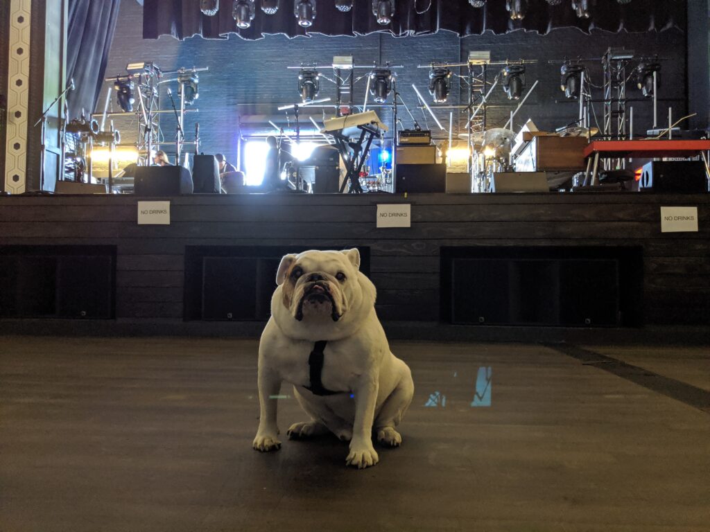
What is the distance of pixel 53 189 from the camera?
4711 mm

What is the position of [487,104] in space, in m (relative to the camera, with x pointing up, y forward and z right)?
(2.32, 6.97, 1.89)

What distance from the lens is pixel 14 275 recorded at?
3.13 meters

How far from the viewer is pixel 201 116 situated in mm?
7820

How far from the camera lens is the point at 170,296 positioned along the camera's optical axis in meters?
3.06

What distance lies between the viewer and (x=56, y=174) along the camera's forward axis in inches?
186

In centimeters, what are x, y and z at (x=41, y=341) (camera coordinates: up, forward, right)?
(-43, 279, -180)

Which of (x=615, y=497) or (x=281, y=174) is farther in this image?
(x=281, y=174)

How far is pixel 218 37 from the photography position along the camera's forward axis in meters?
5.61

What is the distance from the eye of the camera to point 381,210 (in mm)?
2967

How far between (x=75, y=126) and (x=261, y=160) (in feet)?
12.9

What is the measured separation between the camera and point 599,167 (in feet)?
14.5

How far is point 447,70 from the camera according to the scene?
623 cm

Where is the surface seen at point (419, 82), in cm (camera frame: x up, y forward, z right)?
(286, 758, 101)

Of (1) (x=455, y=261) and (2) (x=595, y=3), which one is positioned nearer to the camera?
(1) (x=455, y=261)

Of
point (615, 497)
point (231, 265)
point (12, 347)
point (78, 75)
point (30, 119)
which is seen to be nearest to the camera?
point (615, 497)

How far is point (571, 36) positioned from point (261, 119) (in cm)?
491

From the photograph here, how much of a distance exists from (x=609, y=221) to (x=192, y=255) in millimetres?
2580

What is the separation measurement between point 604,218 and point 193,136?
6.58 m

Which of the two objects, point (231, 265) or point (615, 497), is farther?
point (231, 265)

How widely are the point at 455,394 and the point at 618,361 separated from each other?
1134 millimetres

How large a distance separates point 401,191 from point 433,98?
507 centimetres

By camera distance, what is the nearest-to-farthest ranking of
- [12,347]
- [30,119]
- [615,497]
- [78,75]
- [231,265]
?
[615,497] → [12,347] → [231,265] → [30,119] → [78,75]
